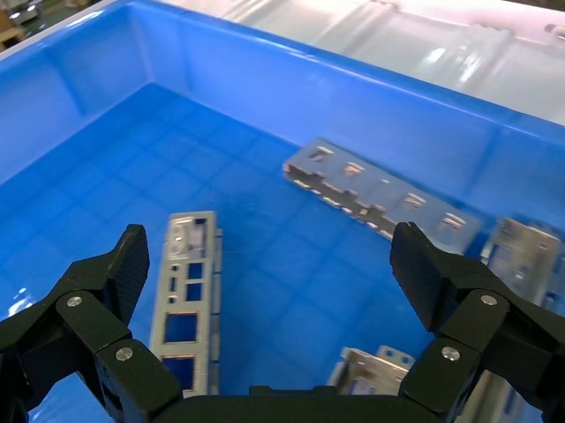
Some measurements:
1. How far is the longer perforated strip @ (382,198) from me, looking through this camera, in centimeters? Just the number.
24.6
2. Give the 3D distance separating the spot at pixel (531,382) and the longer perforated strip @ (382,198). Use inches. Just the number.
5.9
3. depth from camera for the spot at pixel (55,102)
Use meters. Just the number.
0.300
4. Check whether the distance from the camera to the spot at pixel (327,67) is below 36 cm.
Yes.
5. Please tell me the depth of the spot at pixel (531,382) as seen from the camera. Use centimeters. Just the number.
10.5
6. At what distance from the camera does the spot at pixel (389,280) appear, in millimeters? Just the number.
231
